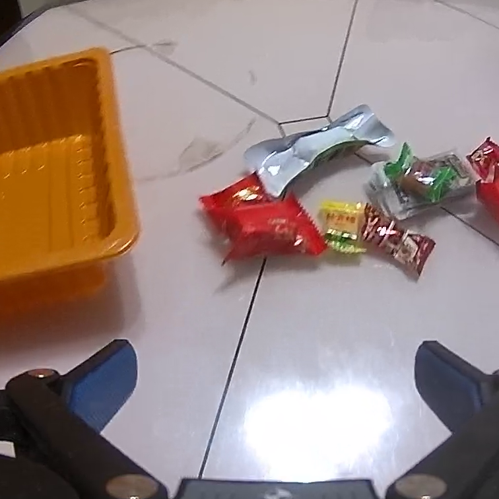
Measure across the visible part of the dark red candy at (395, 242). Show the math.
Real span: about 4.9 cm
Endpoints: (362, 224), (426, 260)
Span in the image = sqrt((426 - 362)^2 + (260 - 224)^2) = 73 px
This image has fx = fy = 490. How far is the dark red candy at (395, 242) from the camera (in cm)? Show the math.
Depth = focal length * real span / span in the image = 490 * 4.9 / 73 = 32.9 cm
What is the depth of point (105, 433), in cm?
24.0
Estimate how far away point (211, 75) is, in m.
0.46
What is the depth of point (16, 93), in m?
0.35
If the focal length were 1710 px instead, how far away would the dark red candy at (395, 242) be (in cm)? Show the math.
Depth = focal length * real span / span in the image = 1710 * 4.9 / 73 = 114.8 cm
